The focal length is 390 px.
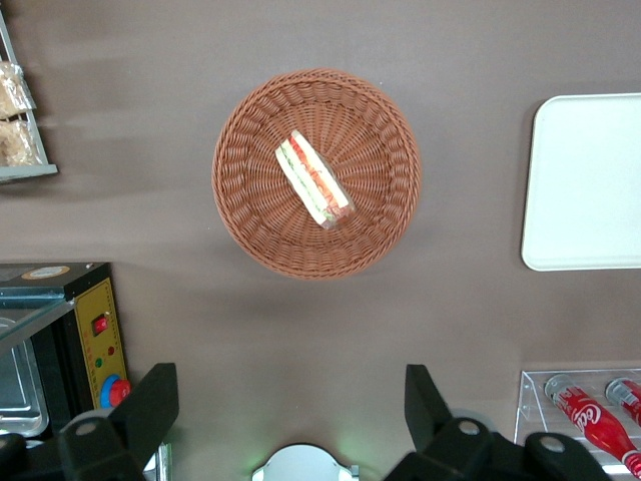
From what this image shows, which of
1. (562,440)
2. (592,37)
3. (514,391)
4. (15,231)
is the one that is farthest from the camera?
(514,391)

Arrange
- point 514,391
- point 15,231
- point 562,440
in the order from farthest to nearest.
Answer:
1. point 514,391
2. point 15,231
3. point 562,440

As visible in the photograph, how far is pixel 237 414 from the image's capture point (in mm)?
711

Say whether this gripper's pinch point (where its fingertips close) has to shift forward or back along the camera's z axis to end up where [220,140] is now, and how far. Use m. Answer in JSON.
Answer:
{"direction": "forward", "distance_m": 0.373}

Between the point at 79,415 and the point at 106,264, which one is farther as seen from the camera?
the point at 106,264

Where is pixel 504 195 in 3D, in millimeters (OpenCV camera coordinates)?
(282, -78, 604)

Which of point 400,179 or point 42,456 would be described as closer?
point 42,456

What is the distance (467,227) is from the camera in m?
0.62

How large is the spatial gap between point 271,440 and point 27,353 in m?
0.42

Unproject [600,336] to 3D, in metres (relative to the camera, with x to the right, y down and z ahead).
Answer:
(0.475, 0.155, 0.661)

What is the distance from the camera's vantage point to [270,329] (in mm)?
666

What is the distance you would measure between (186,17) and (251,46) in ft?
0.32

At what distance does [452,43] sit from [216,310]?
55.0cm

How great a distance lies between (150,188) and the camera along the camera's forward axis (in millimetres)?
609

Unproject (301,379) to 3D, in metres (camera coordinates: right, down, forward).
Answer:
(-0.038, 0.238, 0.690)

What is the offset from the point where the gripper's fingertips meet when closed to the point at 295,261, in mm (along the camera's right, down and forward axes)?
(-30, -29, 434)

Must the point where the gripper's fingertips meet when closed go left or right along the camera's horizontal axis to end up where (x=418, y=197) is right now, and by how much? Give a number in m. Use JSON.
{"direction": "right", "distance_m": 0.146}

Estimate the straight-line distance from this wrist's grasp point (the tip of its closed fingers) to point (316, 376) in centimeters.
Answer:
55.4

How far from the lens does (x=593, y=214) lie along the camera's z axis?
23.90 inches

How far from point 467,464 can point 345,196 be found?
415mm

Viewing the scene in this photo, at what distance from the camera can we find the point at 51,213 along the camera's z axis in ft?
2.04

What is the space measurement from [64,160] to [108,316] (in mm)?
255

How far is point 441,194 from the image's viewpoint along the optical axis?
60.5 cm

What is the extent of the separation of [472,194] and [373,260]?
0.624 ft

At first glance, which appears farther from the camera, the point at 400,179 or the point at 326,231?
the point at 326,231

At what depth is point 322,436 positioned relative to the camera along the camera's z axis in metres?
0.72

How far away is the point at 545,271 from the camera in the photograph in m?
0.63
